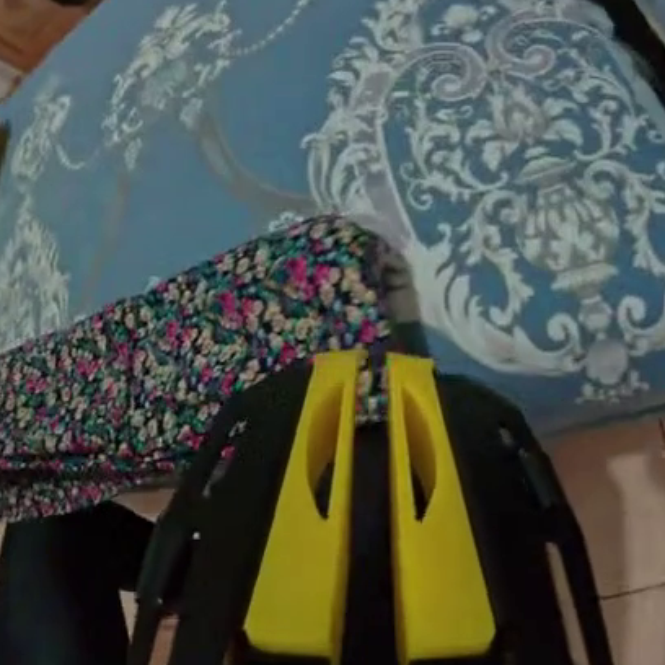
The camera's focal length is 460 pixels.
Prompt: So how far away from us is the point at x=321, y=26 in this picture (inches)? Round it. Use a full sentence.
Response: Seen from the camera, the point at x=321, y=26 lies at a depth of 22 in.

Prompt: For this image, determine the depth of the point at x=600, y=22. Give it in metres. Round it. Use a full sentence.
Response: The distance from the camera to the point at x=600, y=22 is 0.35 m.

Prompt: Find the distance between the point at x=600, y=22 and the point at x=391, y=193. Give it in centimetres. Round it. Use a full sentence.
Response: The Euclidean distance from the point at x=600, y=22 to the point at x=391, y=193 measures 28 cm.

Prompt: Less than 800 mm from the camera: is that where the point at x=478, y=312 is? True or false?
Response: true

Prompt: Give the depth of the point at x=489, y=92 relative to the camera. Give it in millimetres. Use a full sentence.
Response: The distance from the camera to the point at x=489, y=92 is 414 mm.

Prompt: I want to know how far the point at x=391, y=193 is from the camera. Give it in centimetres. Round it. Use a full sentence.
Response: The depth of the point at x=391, y=193 is 44 cm.

